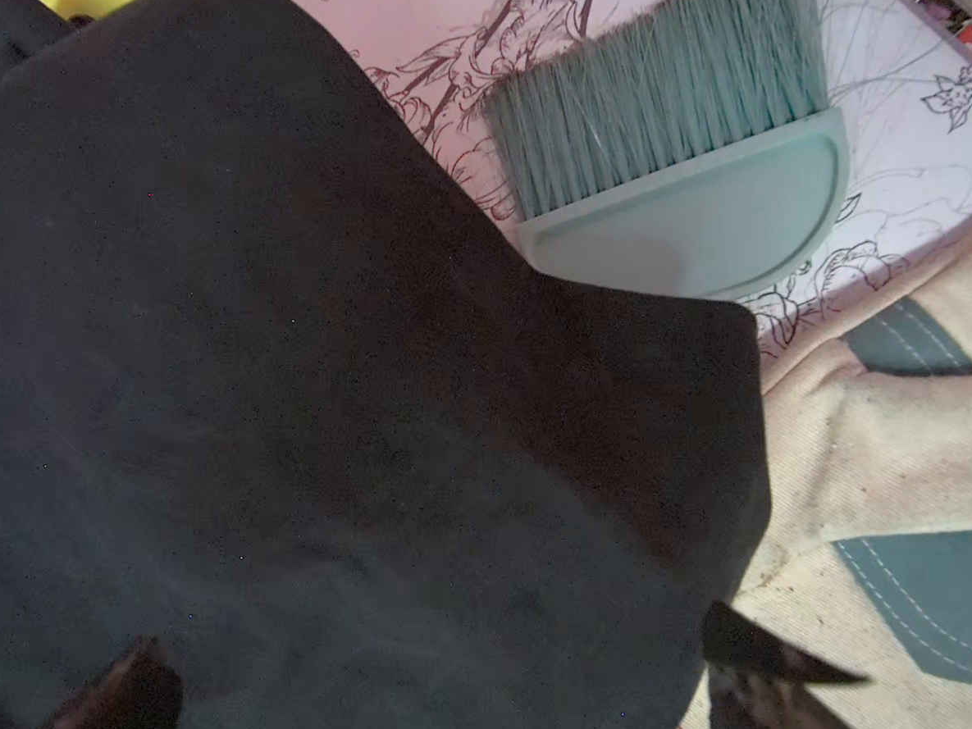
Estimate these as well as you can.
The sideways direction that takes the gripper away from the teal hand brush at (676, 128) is left.
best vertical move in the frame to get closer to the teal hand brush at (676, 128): up
